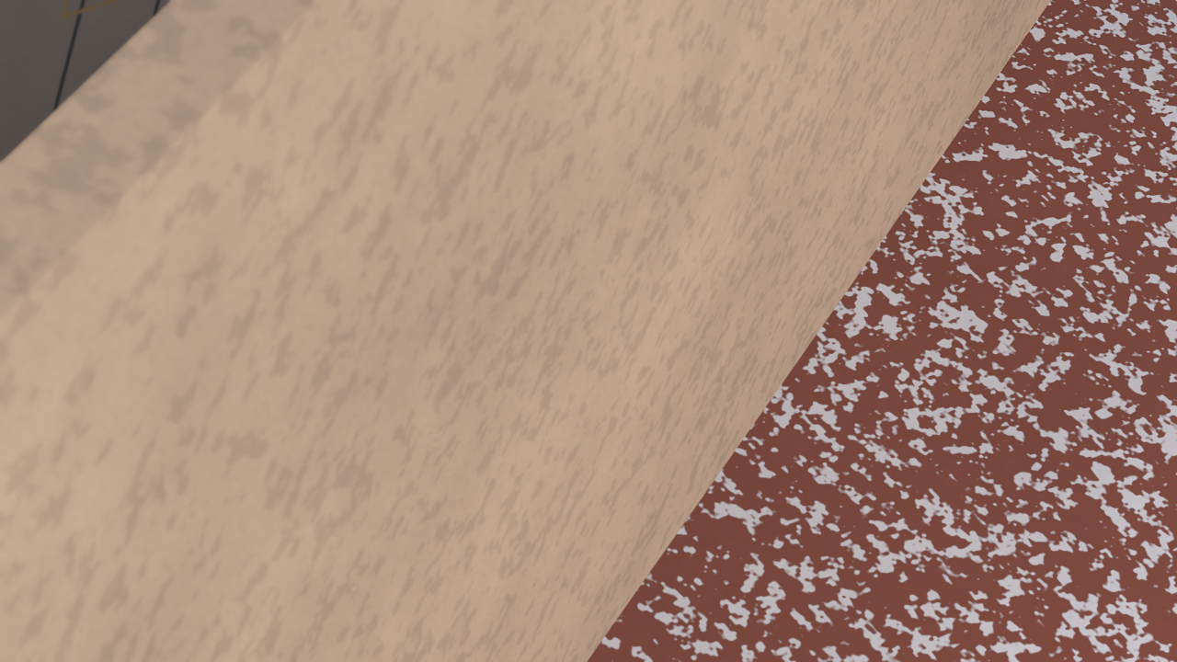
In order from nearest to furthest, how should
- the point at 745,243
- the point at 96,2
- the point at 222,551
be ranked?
1. the point at 222,551
2. the point at 96,2
3. the point at 745,243

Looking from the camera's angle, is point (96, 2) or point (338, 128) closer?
point (338, 128)

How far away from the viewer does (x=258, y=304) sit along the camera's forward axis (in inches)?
12.37

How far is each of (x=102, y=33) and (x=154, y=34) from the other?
0.138 m

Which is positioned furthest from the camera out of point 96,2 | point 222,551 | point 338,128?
point 96,2

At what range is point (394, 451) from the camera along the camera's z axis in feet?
1.242

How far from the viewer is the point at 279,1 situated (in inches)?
11.49

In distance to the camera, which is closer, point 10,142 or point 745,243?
point 10,142

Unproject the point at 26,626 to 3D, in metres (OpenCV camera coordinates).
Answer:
(-0.048, 0.025, 0.295)

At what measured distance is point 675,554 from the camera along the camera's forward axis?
1.817ft

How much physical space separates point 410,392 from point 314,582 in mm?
23

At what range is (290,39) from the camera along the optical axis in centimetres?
29.1

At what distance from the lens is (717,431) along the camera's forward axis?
0.551 meters

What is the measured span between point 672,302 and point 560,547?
0.038 m

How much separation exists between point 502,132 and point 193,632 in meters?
0.063

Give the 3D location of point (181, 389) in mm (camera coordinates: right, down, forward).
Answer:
(-36, 5, 305)

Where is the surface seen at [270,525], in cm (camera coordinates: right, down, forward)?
(-3.2, 2.0, 34.8)

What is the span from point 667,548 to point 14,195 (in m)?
0.294

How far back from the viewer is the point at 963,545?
22.28 inches

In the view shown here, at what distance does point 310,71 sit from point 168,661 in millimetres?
69

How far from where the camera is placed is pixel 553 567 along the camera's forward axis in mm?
482

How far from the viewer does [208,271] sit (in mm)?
298

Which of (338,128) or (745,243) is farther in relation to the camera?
(745,243)
